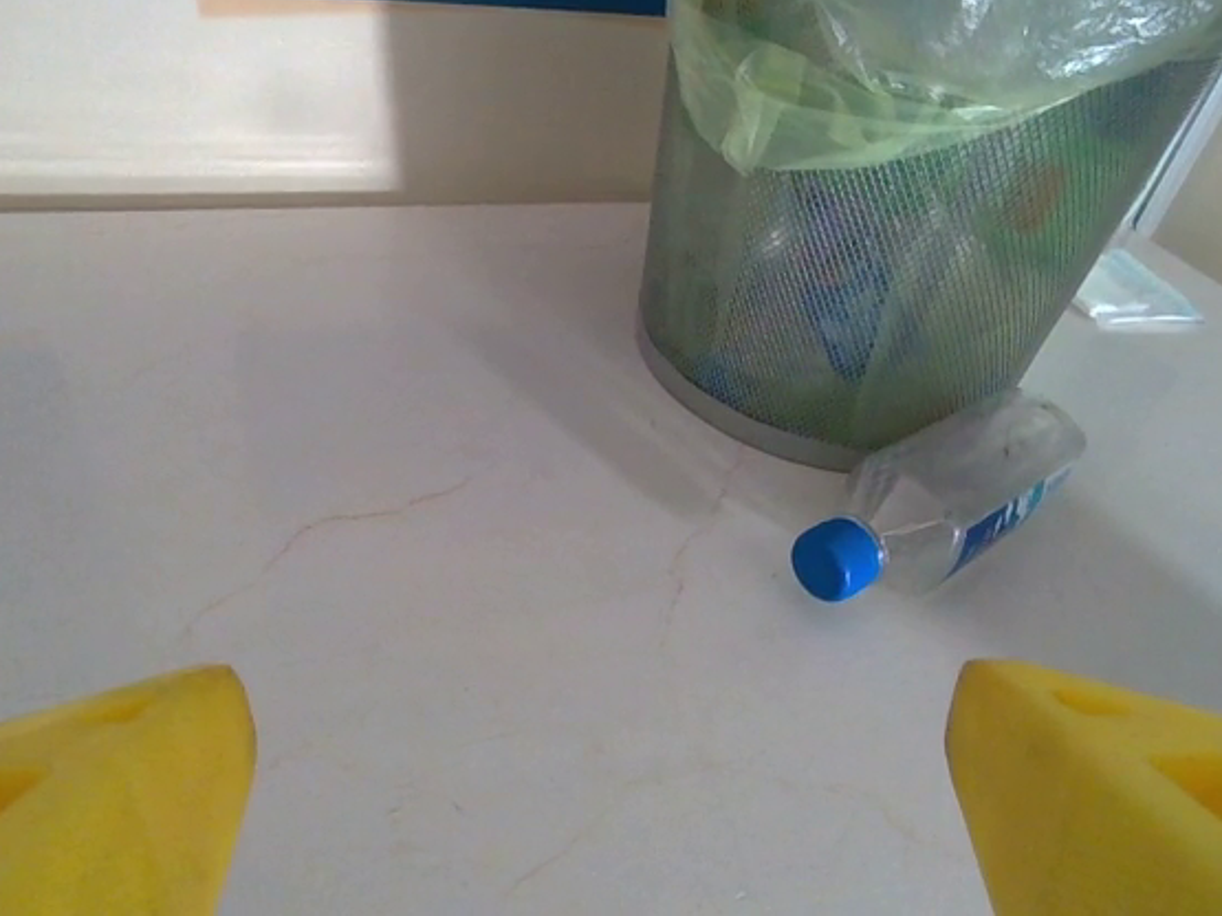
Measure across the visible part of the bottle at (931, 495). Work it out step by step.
Physical size ≈ 5.5 cm
Edges: (893, 445), (976, 553)
Apparent size = √((976 - 893)² + (553 - 445)²) = 136 px
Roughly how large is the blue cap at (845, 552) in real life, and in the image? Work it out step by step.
Physical size ≈ 3.4 cm
Edges: (800, 583), (872, 535)
Apparent size = √((872 - 800)² + (583 - 535)²) = 87 px
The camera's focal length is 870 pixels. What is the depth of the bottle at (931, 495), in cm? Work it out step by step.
Depth = focal length · physical size / apparent size = 870 · 5.5 / 136 = 35.2 cm
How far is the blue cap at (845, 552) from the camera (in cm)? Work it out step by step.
Depth = focal length · physical size / apparent size = 870 · 3.4 / 87 = 34.0 cm
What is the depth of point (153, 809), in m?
0.08
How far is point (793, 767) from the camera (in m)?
0.30
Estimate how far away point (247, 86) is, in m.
0.56
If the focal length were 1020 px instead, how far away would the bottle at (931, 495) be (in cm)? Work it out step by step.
Depth = focal length · physical size / apparent size = 1020 · 5.5 / 136 = 41.2 cm
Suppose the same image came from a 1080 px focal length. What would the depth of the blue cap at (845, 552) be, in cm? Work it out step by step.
Depth = focal length · physical size / apparent size = 1080 · 3.4 / 87 = 42.2 cm
